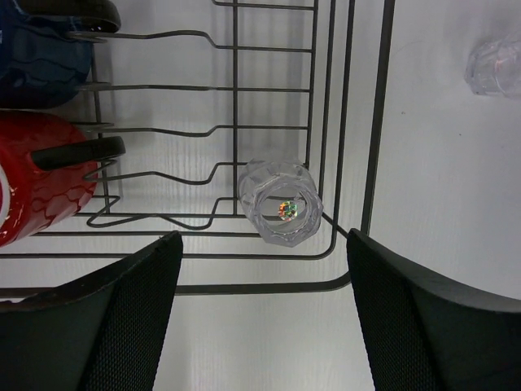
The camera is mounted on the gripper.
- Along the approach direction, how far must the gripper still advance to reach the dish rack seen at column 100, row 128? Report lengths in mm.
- 138 millimetres more.
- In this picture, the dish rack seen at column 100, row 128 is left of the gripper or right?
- Left, I think.
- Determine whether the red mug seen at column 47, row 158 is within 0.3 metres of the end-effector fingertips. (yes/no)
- yes
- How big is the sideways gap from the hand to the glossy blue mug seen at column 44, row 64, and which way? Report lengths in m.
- Around 0.132 metres to the left.
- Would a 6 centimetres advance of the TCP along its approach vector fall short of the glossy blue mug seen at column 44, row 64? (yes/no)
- yes
